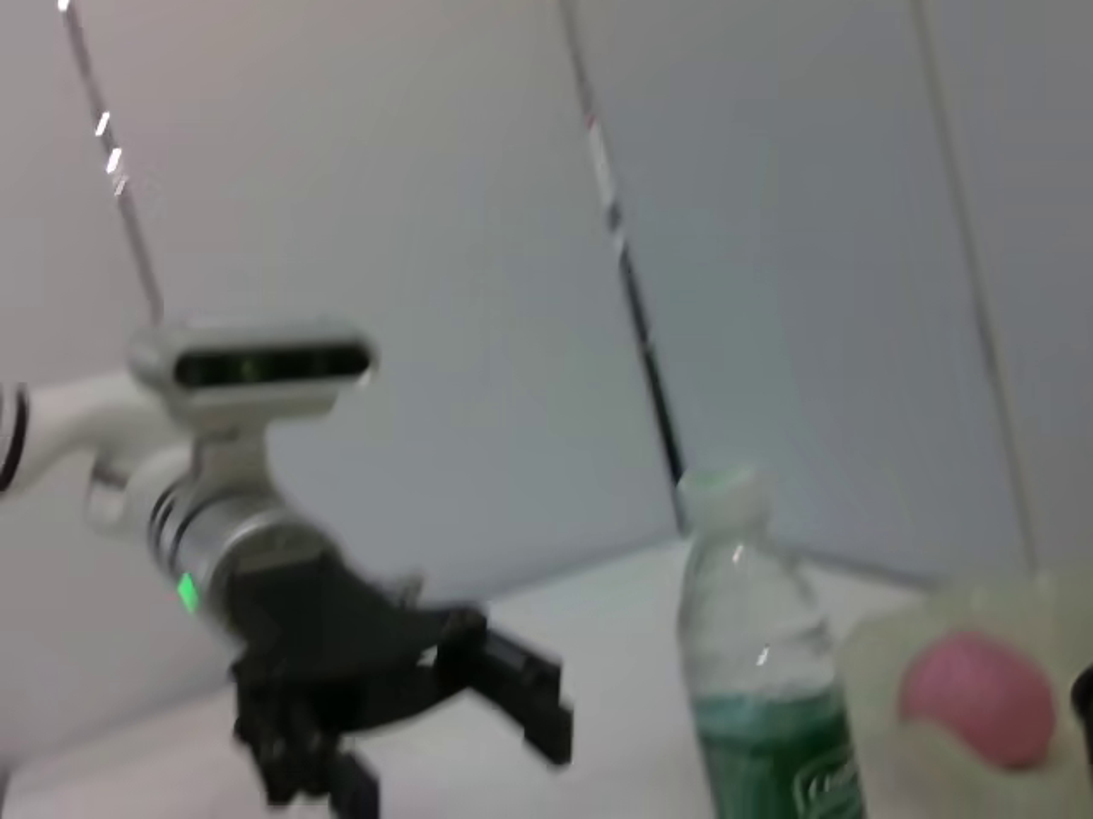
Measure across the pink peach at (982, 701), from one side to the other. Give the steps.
Physical size ≈ 4.7 cm
Opposite edges: (962, 739), (1012, 647)
Size in the image = √((1012 - 962)² + (739 - 647)²) = 105 px
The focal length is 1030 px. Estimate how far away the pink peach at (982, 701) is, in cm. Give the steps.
Depth = focal length · physical size / size in the image = 1030 · 4.7 / 105 = 46.1 cm
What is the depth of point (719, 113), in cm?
77.9
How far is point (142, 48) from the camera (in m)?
0.803
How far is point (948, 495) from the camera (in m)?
0.676
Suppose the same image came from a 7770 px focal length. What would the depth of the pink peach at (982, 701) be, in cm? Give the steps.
Depth = focal length · physical size / size in the image = 7770 · 4.7 / 105 = 347.8 cm
